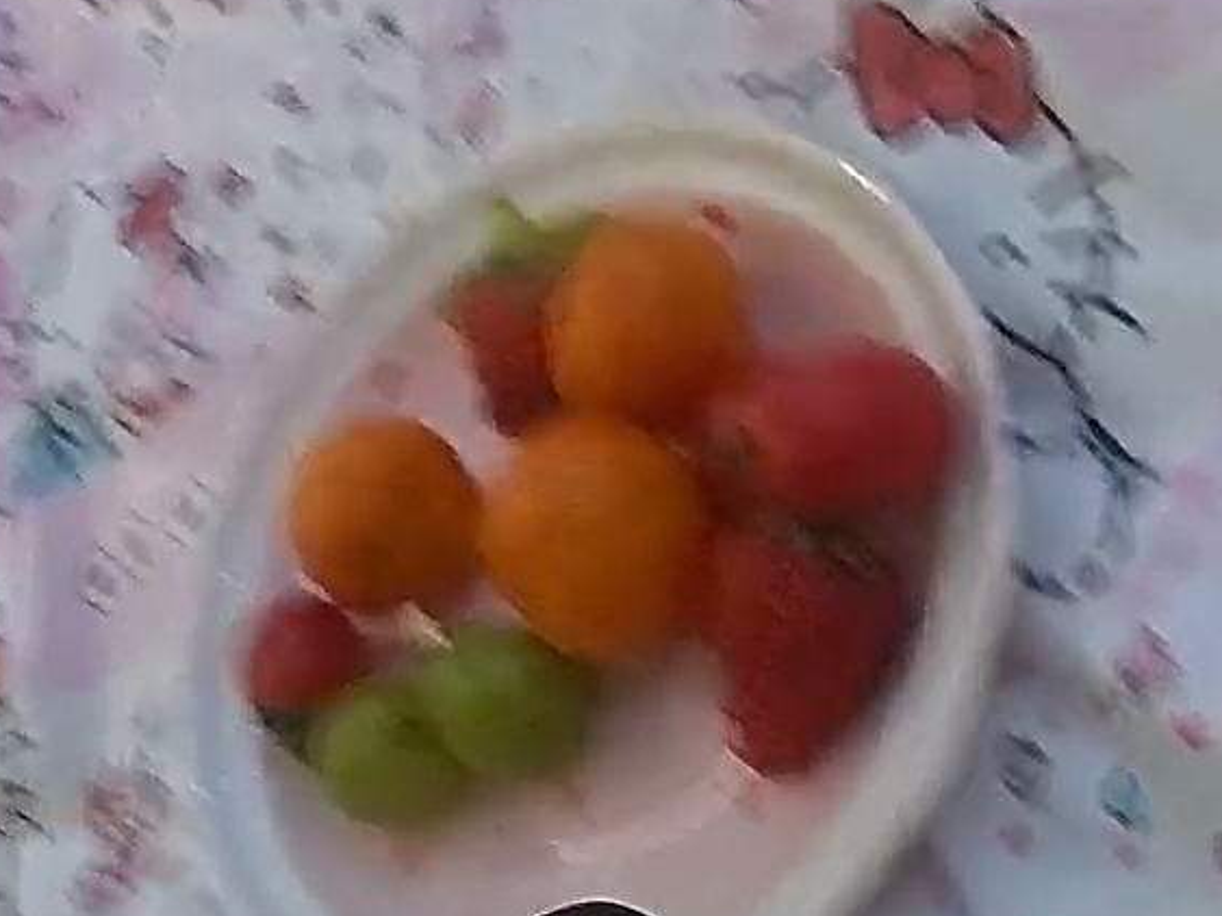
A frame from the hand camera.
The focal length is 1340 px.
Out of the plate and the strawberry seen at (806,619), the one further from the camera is the plate.
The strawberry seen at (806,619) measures 31 millimeters across.
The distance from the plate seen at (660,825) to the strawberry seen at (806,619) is 58 millimeters.
